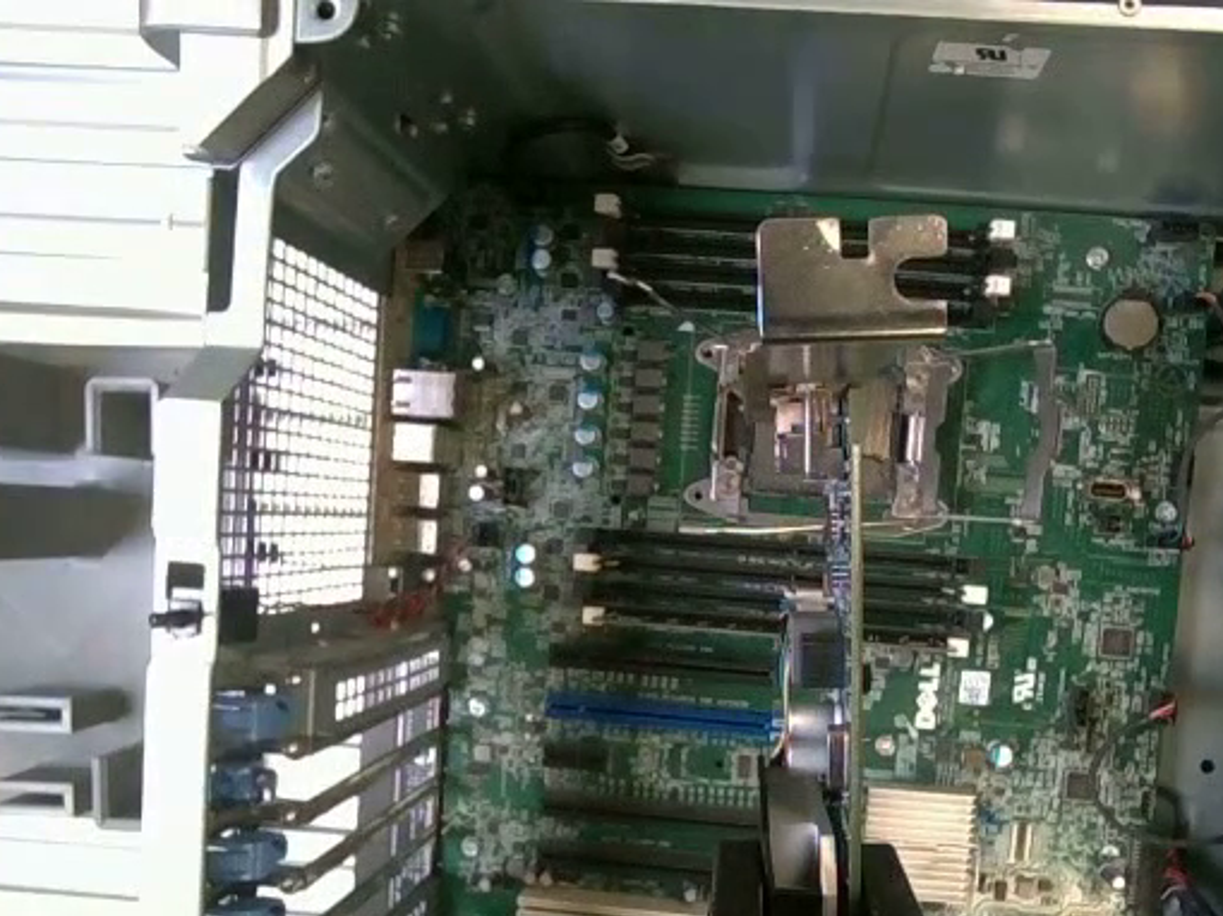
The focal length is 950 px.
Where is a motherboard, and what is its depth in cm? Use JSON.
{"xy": [648, 456], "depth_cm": 36.6}
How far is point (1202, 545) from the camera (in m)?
0.37
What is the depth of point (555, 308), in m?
0.37
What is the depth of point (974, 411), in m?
0.36
